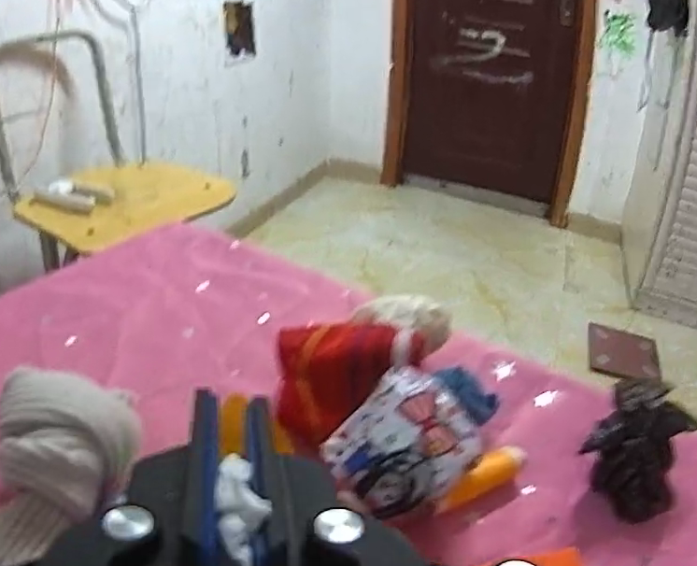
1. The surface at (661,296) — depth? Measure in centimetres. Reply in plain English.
189.7 cm, roughly.
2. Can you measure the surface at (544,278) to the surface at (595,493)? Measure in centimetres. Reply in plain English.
My estimate is 192.6 cm.
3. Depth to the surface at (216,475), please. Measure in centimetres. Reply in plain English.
9.2 cm from the camera.
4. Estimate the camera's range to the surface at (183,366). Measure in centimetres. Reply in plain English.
Depth: 32.1 cm.
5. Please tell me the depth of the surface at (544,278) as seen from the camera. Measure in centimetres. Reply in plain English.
It's about 208.7 cm away.
